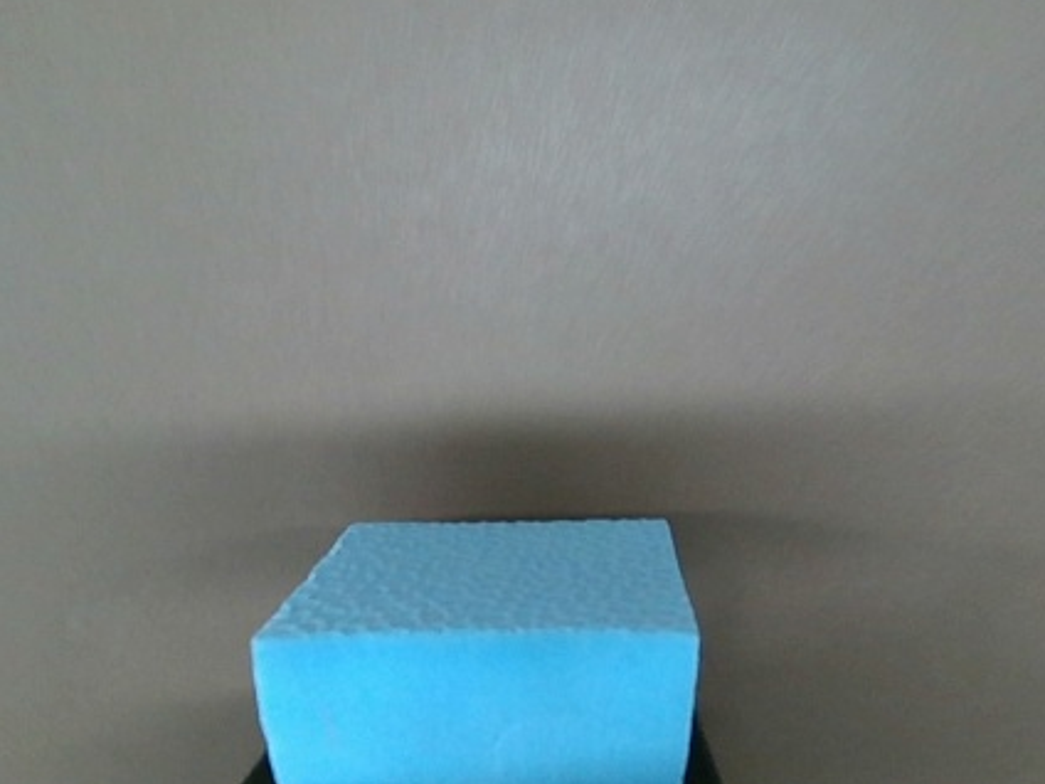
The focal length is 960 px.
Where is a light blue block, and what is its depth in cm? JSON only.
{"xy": [479, 684], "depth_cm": 12.4}
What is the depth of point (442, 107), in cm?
17.5
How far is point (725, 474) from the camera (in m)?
0.18
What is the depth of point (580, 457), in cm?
18.0
